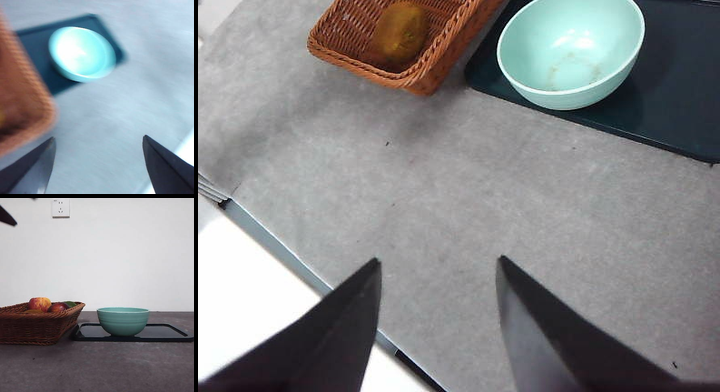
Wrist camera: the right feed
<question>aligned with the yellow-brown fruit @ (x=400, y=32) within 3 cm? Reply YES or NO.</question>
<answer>NO</answer>
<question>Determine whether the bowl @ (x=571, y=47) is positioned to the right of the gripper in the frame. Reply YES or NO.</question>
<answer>YES</answer>
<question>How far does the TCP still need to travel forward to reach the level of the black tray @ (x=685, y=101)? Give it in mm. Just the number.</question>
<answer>234</answer>
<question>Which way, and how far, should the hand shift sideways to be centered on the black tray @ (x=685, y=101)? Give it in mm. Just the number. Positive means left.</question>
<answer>-205</answer>
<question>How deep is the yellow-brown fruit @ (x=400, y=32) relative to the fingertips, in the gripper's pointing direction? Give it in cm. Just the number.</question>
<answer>36.9</answer>
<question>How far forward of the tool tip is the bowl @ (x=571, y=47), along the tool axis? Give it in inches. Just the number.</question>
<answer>12.4</answer>
